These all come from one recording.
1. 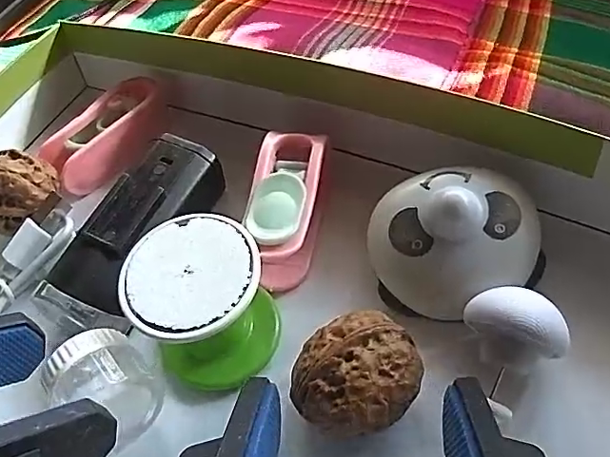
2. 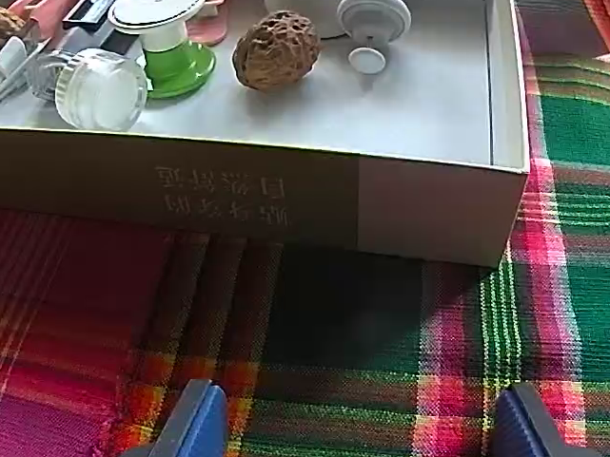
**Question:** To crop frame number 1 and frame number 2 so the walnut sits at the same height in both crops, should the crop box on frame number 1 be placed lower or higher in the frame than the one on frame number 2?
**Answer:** lower

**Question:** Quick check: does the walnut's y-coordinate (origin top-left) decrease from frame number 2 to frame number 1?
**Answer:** no

